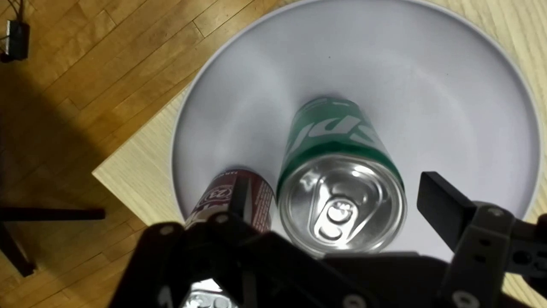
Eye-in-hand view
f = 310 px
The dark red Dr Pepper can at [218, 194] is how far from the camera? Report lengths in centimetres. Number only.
21.1
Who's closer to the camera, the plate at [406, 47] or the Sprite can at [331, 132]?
Sprite can
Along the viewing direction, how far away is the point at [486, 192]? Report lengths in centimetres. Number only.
23.3
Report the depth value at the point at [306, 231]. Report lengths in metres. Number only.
0.139
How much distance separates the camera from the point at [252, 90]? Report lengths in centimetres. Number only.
22.2
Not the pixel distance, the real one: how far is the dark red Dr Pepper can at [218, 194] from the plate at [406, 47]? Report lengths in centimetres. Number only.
15.6
